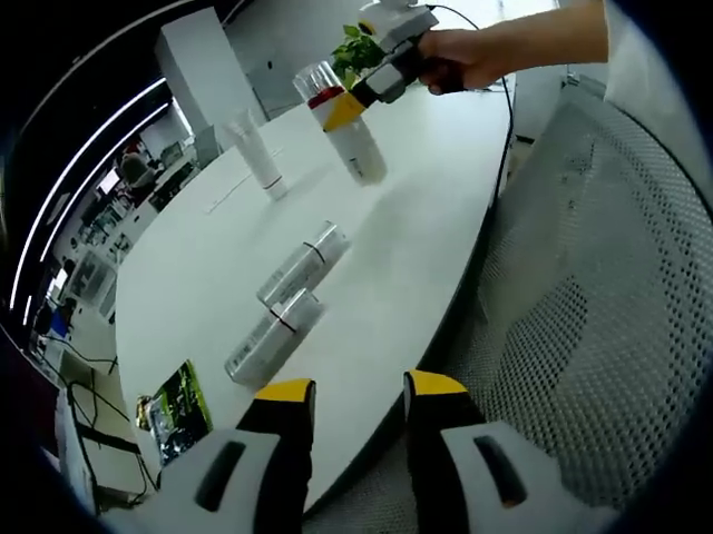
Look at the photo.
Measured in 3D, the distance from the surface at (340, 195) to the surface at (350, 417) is 30.4cm.
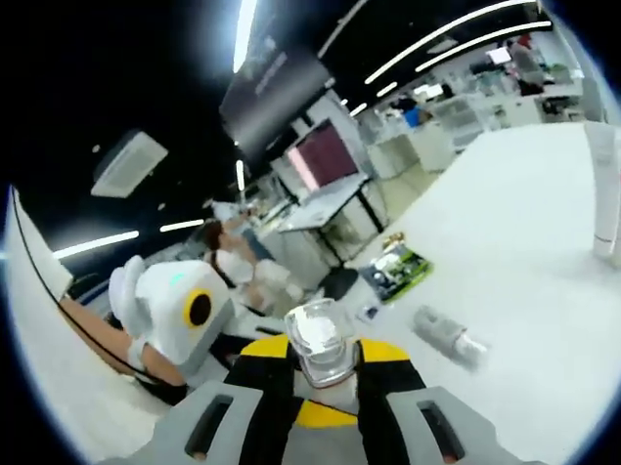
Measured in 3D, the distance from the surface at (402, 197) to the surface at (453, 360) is 259.3cm.
